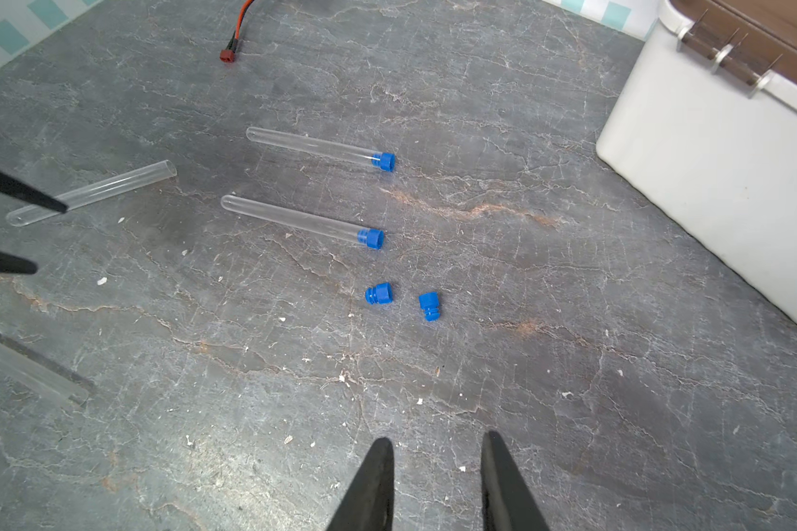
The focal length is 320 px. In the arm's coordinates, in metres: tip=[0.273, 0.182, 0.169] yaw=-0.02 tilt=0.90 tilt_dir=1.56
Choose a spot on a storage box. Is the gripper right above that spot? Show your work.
Storage box: pixel (727, 163)
Spot straight below the gripper: (436, 449)
Offset right in the image ≈ 0.212 m
Offset up in the image ≈ 0.180 m
Image right, in the arm's axes = (cos(yaw), sin(yaw)) = (cos(-0.02), sin(-0.02)) = (1.000, -0.020)
Image up, in the arm's axes = (-sin(yaw), cos(yaw)) = (0.020, 1.000)
Move = offset right × image right + offset up × image up = 0.212 × (1.000, -0.020) + 0.180 × (0.020, 1.000) = (0.216, 0.176) m
Goal = tip + move = (0.273, 0.182) + (0.216, 0.176) = (0.489, 0.358) m
Distance to move = √(0.216² + 0.176²) = 0.279 m
Lined up (within 0.02 m)? 0.279 ≥ 0.02, so no
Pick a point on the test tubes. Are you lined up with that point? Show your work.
Test tubes: pixel (298, 219)
Spot straight below the gripper: (436, 449)
Offset right in the image ≈ -0.135 m
Offset up in the image ≈ 0.183 m
Image right, in the arm's axes = (cos(yaw), sin(yaw)) = (cos(-0.02), sin(-0.02)) = (1.000, -0.020)
Image up, in the arm's axes = (-sin(yaw), cos(yaw)) = (0.020, 1.000)
Move = offset right × image right + offset up × image up = -0.135 × (1.000, -0.020) + 0.183 × (0.020, 1.000) = (-0.131, 0.186) m
Goal = tip + move = (0.273, 0.182) + (-0.131, 0.186) = (0.142, 0.368) m
Distance to move = √((-0.131)² + 0.186²) = 0.228 m
Lined up (within 0.02 m)? 0.228 ≥ 0.02, so no
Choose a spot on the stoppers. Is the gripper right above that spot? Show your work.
Stoppers: pixel (379, 293)
Spot straight below the gripper: (436, 449)
Offset right in the image ≈ -0.048 m
Offset up in the image ≈ 0.109 m
Image right, in the arm's axes = (cos(yaw), sin(yaw)) = (cos(-0.02), sin(-0.02)) = (1.000, -0.020)
Image up, in the arm's axes = (-sin(yaw), cos(yaw)) = (0.020, 1.000)
Move = offset right × image right + offset up × image up = -0.048 × (1.000, -0.020) + 0.109 × (0.020, 1.000) = (-0.046, 0.110) m
Goal = tip + move = (0.273, 0.182) + (-0.046, 0.110) = (0.227, 0.292) m
Distance to move = √((-0.046)² + 0.110²) = 0.119 m
Lined up (within 0.02 m)? 0.119 ≥ 0.02, so no
